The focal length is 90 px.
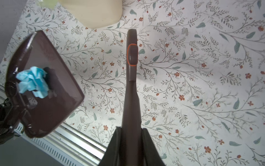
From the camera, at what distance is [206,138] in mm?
291

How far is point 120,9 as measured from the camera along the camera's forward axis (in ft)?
1.134

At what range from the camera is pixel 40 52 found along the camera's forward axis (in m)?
0.173

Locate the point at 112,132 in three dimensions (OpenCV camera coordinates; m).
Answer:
(-0.071, 0.177, 0.341)

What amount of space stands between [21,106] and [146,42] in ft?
1.235

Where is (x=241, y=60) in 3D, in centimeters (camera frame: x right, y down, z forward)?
(35.3, -6.2, 29.7)

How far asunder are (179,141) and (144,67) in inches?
10.18

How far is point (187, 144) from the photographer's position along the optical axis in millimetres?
298

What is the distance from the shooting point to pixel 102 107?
35.7 centimetres

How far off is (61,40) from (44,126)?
0.388 m

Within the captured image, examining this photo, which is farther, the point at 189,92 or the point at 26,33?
the point at 26,33

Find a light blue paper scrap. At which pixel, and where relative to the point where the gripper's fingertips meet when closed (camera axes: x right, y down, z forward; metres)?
(32, 82), offset (-0.172, -0.048, 0.067)

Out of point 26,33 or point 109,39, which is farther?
point 26,33

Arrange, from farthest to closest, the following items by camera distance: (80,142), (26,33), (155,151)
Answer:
(26,33), (80,142), (155,151)

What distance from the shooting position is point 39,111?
17.4cm

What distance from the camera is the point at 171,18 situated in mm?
349

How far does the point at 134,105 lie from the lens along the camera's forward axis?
0.107 meters

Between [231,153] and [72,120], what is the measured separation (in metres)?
0.549
